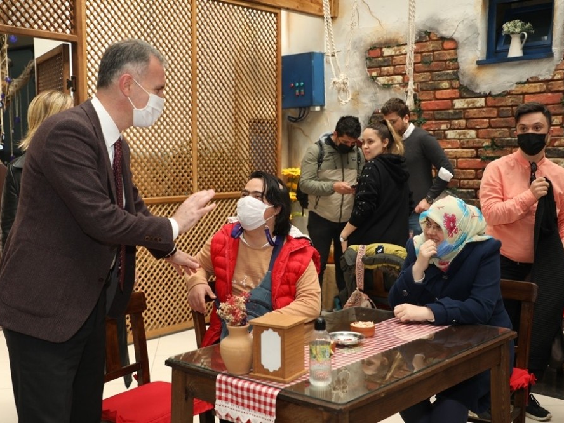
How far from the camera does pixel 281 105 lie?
20.8 ft

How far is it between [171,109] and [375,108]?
193cm

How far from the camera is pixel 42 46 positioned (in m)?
7.48

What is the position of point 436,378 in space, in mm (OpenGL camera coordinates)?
(455, -494, -2060)

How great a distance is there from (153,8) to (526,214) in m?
3.01

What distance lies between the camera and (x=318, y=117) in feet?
21.7

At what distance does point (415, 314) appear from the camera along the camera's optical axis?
2.51 metres

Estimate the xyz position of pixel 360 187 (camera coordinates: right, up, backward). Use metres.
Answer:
(0.49, 0.15, -4.34)

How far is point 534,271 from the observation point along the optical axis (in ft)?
11.3

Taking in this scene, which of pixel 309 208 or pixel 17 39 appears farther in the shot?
pixel 17 39

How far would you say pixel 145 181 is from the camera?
510 cm

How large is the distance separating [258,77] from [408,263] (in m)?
3.45

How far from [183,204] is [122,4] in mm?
3151

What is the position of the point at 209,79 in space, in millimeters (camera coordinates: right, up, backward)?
(-570, 1042, -5488)

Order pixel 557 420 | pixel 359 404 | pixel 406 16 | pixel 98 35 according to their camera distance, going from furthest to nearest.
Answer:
pixel 406 16, pixel 98 35, pixel 557 420, pixel 359 404

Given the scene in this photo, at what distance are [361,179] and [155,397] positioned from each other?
7.30 ft

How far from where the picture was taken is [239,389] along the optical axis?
1869 millimetres

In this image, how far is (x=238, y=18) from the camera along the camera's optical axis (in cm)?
565

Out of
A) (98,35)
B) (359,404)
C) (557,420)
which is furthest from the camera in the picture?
(98,35)

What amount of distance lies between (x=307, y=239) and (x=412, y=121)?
333 centimetres

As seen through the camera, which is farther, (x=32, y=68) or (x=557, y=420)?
(x=32, y=68)

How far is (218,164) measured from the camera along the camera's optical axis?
563 centimetres

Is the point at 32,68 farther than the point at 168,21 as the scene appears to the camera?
Yes
